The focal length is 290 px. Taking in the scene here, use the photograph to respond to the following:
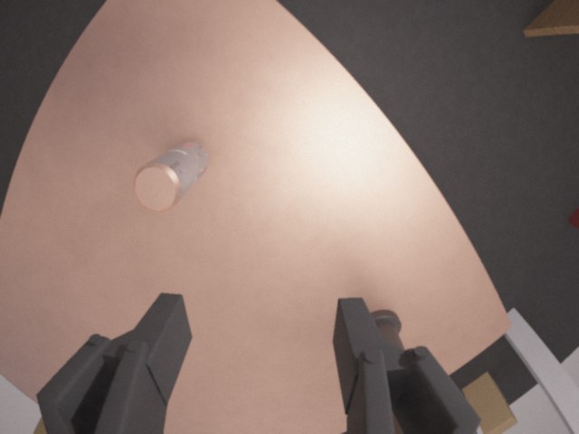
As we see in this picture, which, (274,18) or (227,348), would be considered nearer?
(274,18)

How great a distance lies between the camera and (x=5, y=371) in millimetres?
658

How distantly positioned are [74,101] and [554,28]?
5.720 feet

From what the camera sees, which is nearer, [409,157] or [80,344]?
[409,157]

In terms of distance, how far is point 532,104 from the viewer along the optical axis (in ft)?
3.618

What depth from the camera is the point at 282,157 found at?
39.4 cm

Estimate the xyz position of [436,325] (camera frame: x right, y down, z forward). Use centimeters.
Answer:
(31.7, 23.5, 54.3)

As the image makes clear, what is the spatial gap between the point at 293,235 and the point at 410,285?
241mm

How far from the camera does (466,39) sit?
99.2 centimetres

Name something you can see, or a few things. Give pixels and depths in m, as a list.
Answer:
- can (170, 176): 0.262 m

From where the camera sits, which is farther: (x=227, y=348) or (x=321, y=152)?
(x=227, y=348)

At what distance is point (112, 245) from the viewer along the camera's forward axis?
43.9cm

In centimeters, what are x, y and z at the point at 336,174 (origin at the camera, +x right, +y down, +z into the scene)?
(6.7, -6.0, 40.6)

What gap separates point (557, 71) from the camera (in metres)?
1.013

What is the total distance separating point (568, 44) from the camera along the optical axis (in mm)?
934

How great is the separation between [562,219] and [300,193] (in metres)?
2.118

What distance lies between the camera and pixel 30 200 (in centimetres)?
39.7

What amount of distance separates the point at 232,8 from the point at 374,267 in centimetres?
44.9
